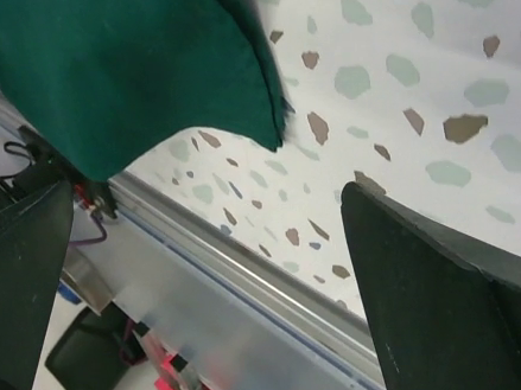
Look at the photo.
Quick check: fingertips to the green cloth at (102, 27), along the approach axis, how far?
100 mm
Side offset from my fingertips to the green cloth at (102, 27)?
51 mm to the left
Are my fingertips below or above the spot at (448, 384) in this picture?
above
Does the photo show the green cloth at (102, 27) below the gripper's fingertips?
no
